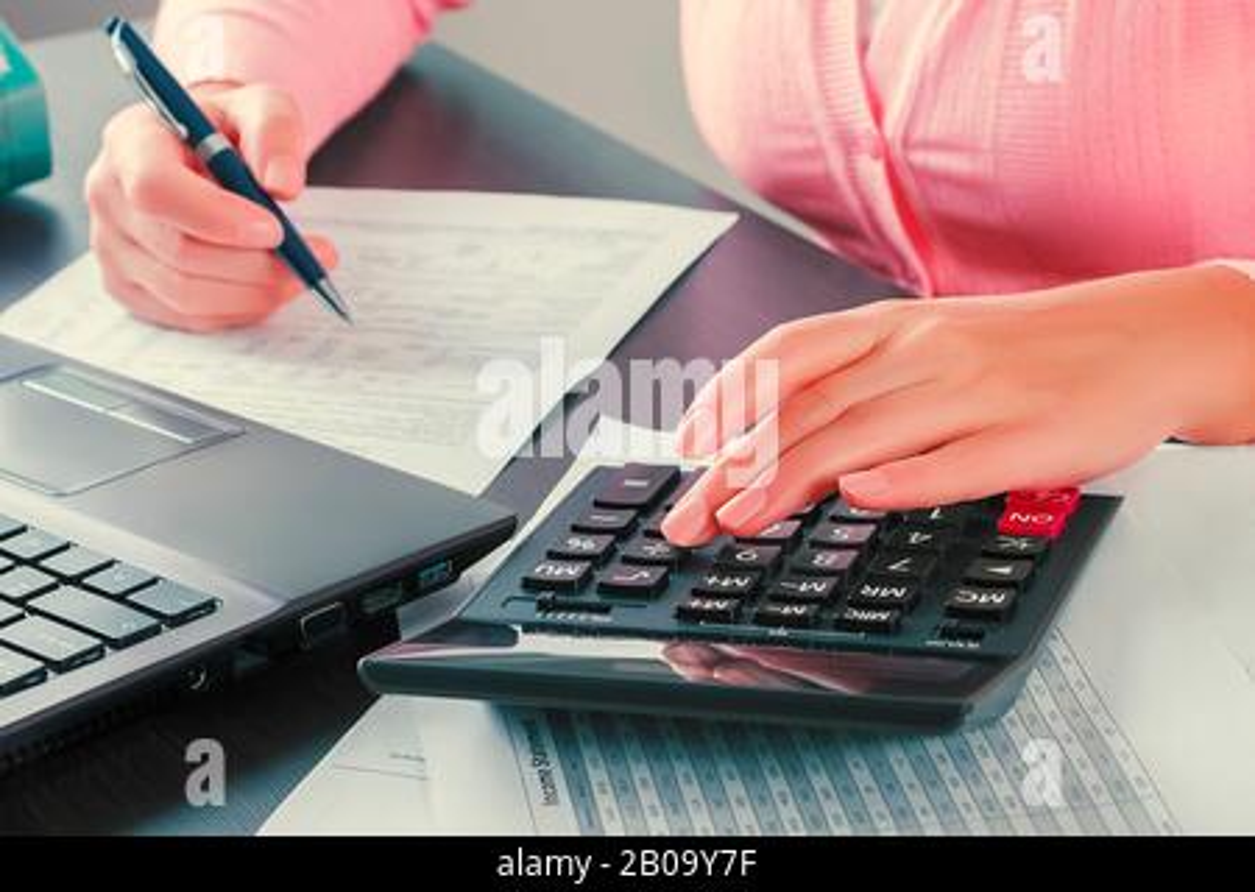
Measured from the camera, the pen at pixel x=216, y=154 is 104.6cm away.
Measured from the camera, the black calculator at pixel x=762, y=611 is 77.1cm away.
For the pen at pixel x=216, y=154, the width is 1.0cm.
